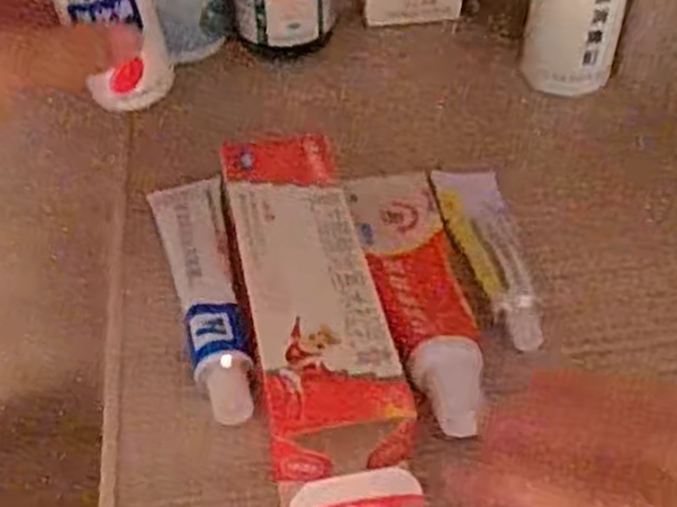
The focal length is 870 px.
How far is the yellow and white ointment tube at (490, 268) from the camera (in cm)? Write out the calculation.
Edges: (457, 172), (528, 354)
True span ≈ 6.9 cm
Span in pixels = √((528 − 457)² + (354 − 172)²) = 195 px
Depth = focal length × true span / span in pixels = 870 × 6.9 / 195 = 30.8 cm
